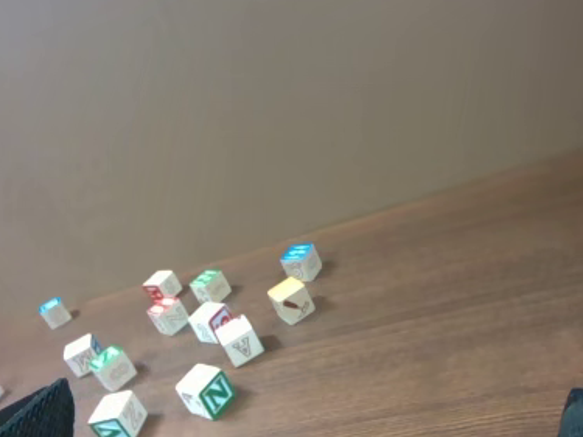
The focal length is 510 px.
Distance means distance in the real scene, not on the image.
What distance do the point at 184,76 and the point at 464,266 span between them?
375 mm

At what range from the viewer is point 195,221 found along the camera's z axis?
67.5cm

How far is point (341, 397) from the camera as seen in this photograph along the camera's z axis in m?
0.367

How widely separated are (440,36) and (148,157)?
0.374 m

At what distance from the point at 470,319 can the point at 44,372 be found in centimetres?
49.2

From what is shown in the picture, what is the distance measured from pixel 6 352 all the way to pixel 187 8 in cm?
51.6

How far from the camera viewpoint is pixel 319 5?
0.534 meters

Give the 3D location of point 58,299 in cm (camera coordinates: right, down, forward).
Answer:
(-32.4, 11.3, 71.6)

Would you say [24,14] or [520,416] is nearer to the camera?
[520,416]

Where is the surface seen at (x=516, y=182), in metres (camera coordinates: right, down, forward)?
(0.251, -0.040, 0.548)

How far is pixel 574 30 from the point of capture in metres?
0.506

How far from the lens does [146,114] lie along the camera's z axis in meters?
0.618

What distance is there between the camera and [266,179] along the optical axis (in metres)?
0.631

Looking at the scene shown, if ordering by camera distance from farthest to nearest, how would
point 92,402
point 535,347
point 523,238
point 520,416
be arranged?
point 92,402 > point 523,238 > point 535,347 > point 520,416

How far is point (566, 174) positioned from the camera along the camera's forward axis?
0.518 metres

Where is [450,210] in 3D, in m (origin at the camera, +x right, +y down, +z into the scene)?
(0.176, -0.008, 0.551)

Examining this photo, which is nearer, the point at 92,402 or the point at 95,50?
the point at 92,402

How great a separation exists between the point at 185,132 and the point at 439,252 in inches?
13.09

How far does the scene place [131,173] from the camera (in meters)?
0.657

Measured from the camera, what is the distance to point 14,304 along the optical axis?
2.588 feet

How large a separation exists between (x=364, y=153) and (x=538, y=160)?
0.201 metres

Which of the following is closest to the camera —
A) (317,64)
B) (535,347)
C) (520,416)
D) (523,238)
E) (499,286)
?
(520,416)

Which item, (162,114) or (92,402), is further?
(162,114)
